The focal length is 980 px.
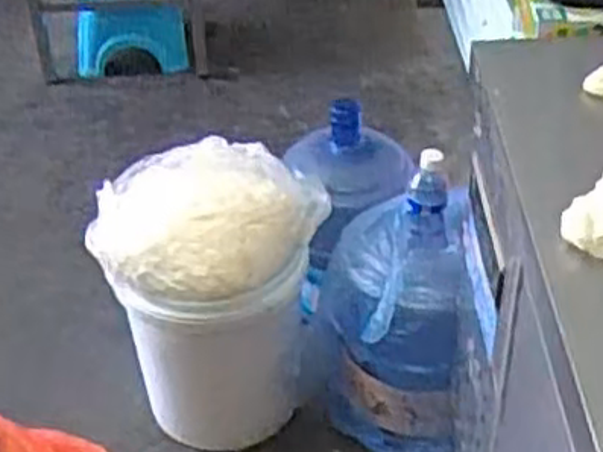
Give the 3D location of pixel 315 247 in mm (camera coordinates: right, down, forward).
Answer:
(23, 37, 1658)

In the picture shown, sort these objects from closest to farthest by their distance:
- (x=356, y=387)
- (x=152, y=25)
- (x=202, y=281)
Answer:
1. (x=202, y=281)
2. (x=356, y=387)
3. (x=152, y=25)

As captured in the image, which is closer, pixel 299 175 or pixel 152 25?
pixel 299 175

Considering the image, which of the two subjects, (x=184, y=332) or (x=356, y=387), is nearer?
(x=184, y=332)

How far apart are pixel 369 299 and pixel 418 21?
1523mm

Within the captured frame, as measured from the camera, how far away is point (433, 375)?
1516 mm

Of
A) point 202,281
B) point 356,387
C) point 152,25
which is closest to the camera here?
point 202,281

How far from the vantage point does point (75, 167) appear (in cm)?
236.4

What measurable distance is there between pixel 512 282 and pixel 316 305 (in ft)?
2.301

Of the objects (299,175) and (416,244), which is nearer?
(416,244)

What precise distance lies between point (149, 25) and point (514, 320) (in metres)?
1.667

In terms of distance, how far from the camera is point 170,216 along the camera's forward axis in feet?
4.795

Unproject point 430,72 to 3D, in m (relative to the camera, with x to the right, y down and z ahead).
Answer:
(0.343, -0.410, 2.591)

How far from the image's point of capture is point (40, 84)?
8.068 ft

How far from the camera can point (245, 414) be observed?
1.583 meters

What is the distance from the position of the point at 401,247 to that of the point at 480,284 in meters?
0.311

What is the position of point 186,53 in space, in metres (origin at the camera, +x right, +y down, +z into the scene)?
(-0.297, -0.444, 2.513)

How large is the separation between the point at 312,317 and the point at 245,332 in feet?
0.885

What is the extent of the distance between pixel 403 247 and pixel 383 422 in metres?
0.312

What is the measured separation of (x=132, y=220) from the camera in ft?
4.856

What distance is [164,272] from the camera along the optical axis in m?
1.420

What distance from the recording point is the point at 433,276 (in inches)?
55.04

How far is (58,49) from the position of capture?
2.620m
